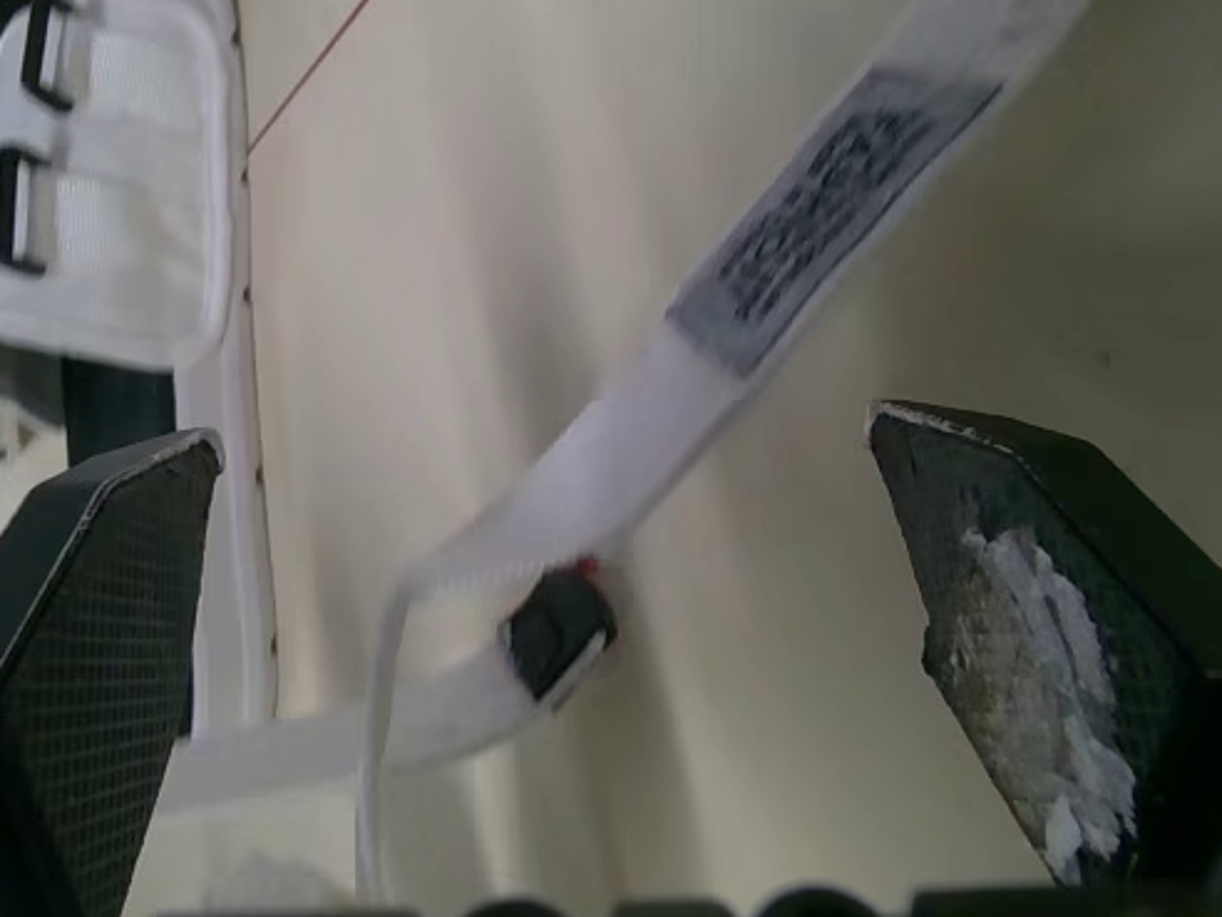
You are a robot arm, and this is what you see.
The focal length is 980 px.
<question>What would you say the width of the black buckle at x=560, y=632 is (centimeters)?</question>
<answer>1.3 centimeters</answer>
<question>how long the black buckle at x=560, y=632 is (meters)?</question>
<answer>0.019 meters</answer>
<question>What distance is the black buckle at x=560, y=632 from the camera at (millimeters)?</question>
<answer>144 millimeters</answer>
